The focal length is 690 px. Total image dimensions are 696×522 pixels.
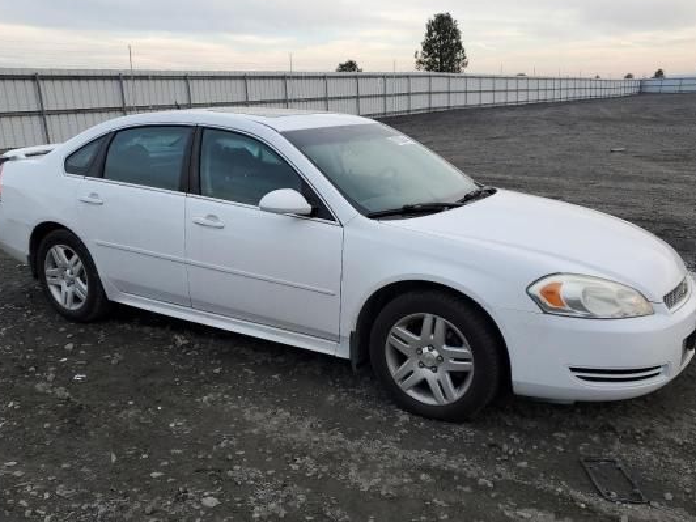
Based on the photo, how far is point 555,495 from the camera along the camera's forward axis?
3.13 meters

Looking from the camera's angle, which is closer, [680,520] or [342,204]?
[680,520]

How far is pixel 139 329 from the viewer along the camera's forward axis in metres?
5.21

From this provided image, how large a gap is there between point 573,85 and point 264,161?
237ft

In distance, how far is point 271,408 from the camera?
3946 mm

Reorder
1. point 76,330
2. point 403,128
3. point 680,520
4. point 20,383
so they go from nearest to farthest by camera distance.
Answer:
point 680,520 → point 20,383 → point 76,330 → point 403,128

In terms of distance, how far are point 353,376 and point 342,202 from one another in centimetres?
114

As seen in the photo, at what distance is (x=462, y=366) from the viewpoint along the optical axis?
11.8 feet

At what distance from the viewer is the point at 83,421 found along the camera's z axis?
3.81 metres

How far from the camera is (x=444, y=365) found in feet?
12.0

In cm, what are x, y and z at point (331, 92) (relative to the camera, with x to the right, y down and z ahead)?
(-71, -728, 3000)

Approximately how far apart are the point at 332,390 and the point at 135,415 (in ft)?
3.80

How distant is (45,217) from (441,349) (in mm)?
3306

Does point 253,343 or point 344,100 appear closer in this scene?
point 253,343

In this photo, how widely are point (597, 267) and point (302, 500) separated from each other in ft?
6.09

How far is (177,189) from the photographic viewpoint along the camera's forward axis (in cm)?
457

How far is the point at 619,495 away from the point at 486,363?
2.80ft

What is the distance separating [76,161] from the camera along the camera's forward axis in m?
5.17

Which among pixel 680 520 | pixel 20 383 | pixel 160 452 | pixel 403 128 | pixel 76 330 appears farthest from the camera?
pixel 403 128

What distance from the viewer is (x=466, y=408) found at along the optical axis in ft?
11.9

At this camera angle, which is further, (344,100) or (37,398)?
(344,100)

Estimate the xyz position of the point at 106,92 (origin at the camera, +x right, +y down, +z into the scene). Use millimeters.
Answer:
(-6926, -4837, 19858)

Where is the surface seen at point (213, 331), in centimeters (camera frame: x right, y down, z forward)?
(-100, 53, 511)
